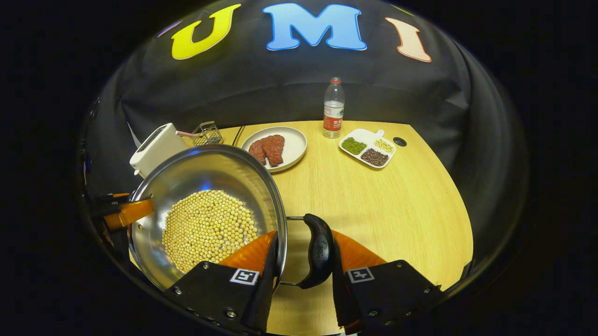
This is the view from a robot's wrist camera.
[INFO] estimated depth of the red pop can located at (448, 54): not in view
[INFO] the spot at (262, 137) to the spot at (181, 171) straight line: 33.8 cm
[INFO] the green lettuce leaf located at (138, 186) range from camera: not in this picture
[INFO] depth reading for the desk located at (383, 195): 31.9 cm
